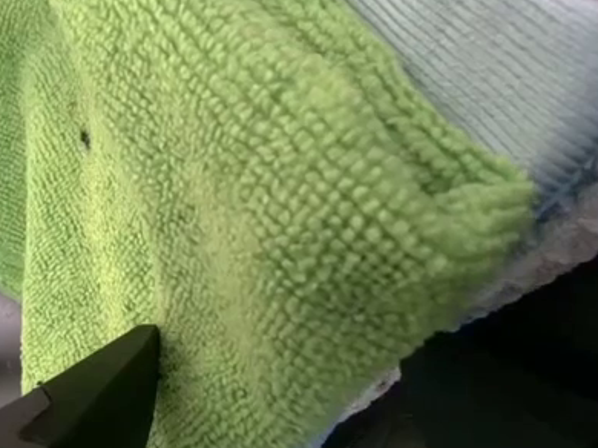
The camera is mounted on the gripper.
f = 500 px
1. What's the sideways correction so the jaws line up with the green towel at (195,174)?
Left: 1.7 cm
